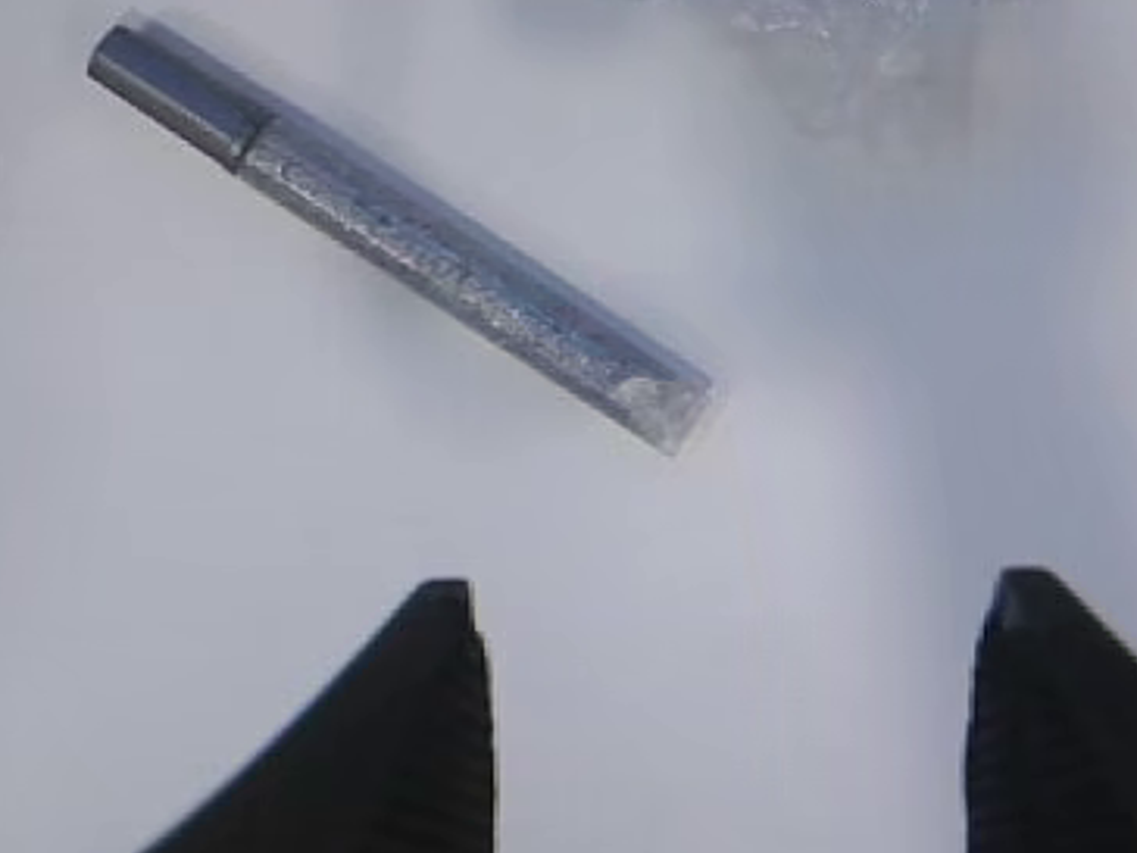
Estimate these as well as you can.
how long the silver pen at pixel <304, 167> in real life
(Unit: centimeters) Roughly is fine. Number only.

13

